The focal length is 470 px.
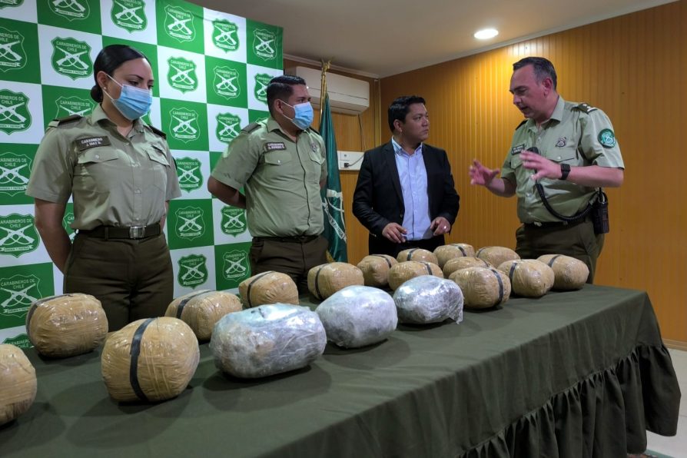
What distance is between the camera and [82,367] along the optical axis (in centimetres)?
96

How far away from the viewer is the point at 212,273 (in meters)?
3.25

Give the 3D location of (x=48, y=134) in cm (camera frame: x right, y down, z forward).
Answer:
(-104, -33, 163)

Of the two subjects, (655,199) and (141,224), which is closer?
(141,224)

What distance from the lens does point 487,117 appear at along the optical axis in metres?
4.84

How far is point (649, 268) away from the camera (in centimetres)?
376

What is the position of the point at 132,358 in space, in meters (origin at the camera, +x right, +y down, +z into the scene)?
(-0.35, 0.22, 0.77)

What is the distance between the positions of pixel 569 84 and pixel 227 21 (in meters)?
2.97

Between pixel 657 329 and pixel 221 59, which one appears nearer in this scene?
pixel 657 329

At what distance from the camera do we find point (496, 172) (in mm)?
2236

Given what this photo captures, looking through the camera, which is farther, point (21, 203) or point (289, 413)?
point (21, 203)

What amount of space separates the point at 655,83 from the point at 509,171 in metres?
2.21

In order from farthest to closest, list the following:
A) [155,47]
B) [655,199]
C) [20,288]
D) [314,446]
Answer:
[655,199]
[155,47]
[20,288]
[314,446]

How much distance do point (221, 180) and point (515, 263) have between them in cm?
134

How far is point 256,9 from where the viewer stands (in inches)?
148

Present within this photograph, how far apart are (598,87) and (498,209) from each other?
55.6 inches

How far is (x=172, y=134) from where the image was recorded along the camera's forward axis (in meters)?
2.99

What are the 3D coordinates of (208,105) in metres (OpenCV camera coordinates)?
(-0.92, -0.84, 3.18)

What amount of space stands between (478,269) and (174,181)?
4.33 ft

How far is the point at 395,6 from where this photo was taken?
145 inches

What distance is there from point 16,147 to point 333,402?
8.10 ft

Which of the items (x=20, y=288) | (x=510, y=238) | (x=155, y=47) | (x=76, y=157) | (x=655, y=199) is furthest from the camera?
(x=510, y=238)

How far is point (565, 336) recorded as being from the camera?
47.2 inches
